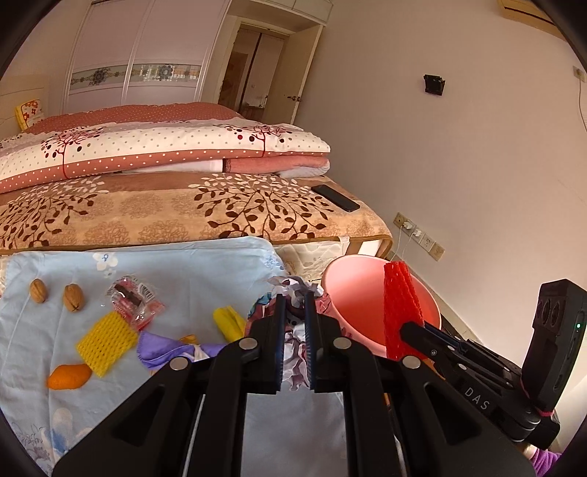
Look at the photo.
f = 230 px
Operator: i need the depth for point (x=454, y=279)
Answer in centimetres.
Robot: 109 centimetres
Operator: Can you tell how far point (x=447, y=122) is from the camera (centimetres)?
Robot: 101 centimetres
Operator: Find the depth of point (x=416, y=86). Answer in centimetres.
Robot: 112 centimetres
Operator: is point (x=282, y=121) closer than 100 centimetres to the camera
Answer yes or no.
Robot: no
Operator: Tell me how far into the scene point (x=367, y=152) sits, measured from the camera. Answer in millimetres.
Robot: 1630 millimetres
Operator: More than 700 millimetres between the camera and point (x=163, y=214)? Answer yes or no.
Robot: no
